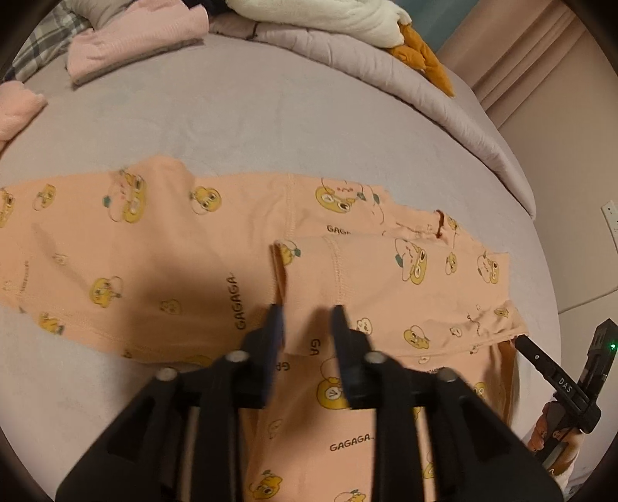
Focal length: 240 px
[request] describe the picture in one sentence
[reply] A peach garment with yellow cartoon prints and "GAGAGA" lettering lies partly folded on a pale bed, with black gripper jaws in the foreground, a hand holding another black device at the right, and other clothes or fabric along the back.
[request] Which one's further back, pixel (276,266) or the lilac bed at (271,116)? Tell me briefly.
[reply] Looks like the lilac bed at (271,116).
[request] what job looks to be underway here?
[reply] Looks like a garment is being folded on a bed with grippers.
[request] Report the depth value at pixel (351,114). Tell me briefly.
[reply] Approximately 0.296 m.
